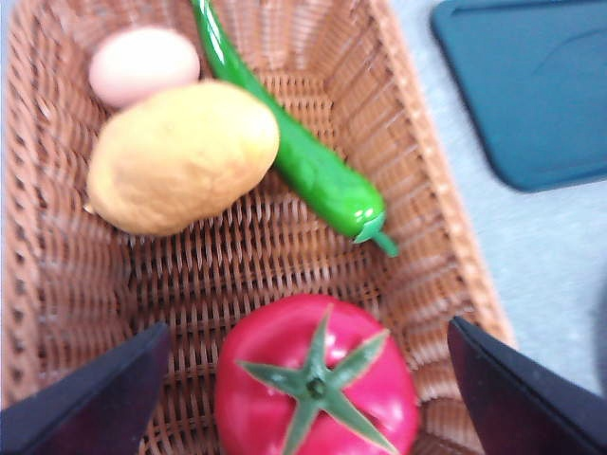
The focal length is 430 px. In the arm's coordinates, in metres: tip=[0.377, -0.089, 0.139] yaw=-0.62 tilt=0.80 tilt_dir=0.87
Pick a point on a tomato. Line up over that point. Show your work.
Tomato: pixel (318, 389)
Spot straight below the gripper: (305, 351)
Gap right in the image ≈ 0.005 m
Gap up in the image ≈ -0.012 m
Image right, in the arm's axes = (cos(yaw), sin(yaw)) = (cos(-0.62), sin(-0.62)) = (0.814, -0.581)
Image up, in the arm's axes = (-sin(yaw), cos(yaw)) = (0.581, 0.814)
Move = gap right × image right + gap up × image up = 0.005 × (0.814, -0.581) + (-0.012) × (0.581, 0.814) = (-0.003, -0.013) m
Goal = tip + move = (0.377, -0.089) + (-0.003, -0.013) = (0.374, -0.102) m
Length of the move = √((-0.003)² + (-0.013)²) = 0.013 m
Lined up before moving (within 0.02 m)? 0.013 < 0.02, so yes
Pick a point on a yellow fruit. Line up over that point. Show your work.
Yellow fruit: pixel (181, 156)
Spot straight below the gripper: (305, 351)
Gap right in the image ≈ -0.055 m
Gap up in the image ≈ 0.085 m
Image right, in the arm's axes = (cos(yaw), sin(yaw)) = (cos(-0.62), sin(-0.62)) = (0.814, -0.581)
Image up, in the arm's axes = (-sin(yaw), cos(yaw)) = (0.581, 0.814)
Move = gap right × image right + gap up × image up = -0.055 × (0.814, -0.581) + 0.085 × (0.581, 0.814) = (0.005, 0.101) m
Goal = tip + move = (0.377, -0.089) + (0.005, 0.101) = (0.382, 0.012) m
Length of the move = √(0.005² + 0.101²) = 0.101 m
Lined up before moving (within 0.02 m)? 0.101 ≥ 0.02, so no
